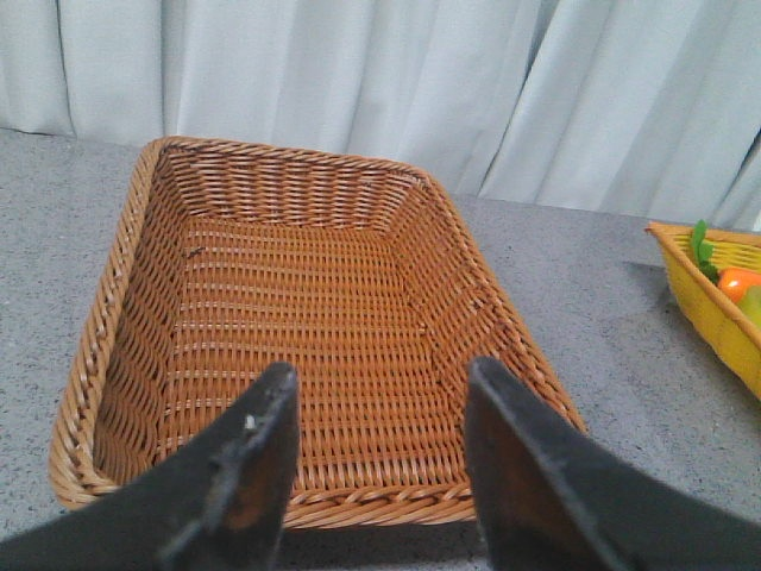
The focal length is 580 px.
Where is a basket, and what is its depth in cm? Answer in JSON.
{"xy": [337, 267], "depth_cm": 46.6}
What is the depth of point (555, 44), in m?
0.578
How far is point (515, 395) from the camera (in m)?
0.094
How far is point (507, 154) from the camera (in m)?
0.643
